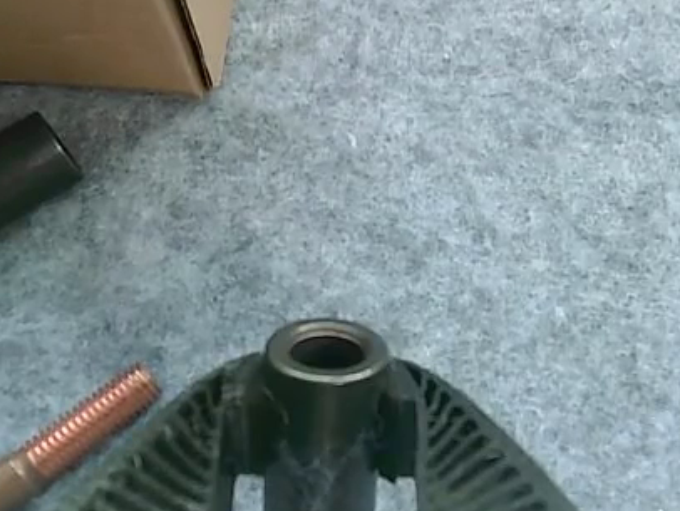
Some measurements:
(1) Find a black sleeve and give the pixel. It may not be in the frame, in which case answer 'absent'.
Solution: (322, 424)
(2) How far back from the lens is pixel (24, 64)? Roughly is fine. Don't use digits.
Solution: Eighteen centimetres.
